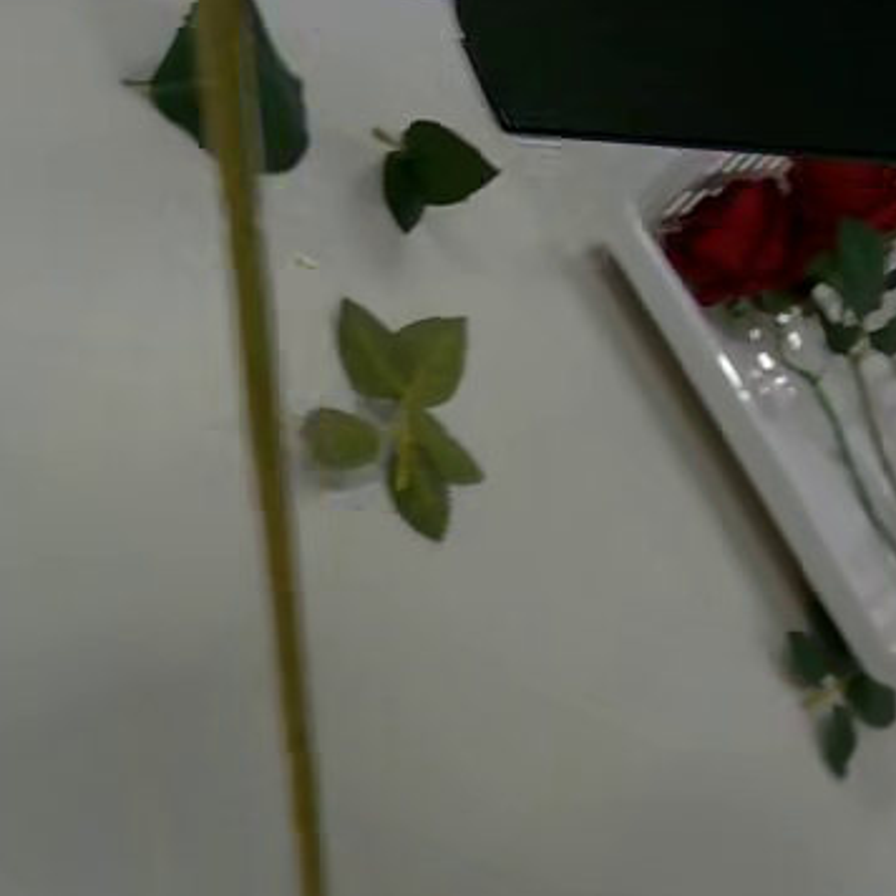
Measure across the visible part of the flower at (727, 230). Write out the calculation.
True size ≈ 7.1 cm
Edges: (717, 190), (745, 294)
Size in pixels = √((745 - 717)² + (294 - 190)²) = 108 px
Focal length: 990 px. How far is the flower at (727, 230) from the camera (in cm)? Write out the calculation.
Depth = focal length · true size / size in pixels = 990 · 7.1 / 108 = 65.1 cm
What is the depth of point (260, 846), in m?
0.347
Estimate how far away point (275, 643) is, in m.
0.376
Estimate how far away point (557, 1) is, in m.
0.109
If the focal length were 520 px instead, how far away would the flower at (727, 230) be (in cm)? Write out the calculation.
Depth = focal length · true size / size in pixels = 520 · 7.1 / 108 = 34.2 cm
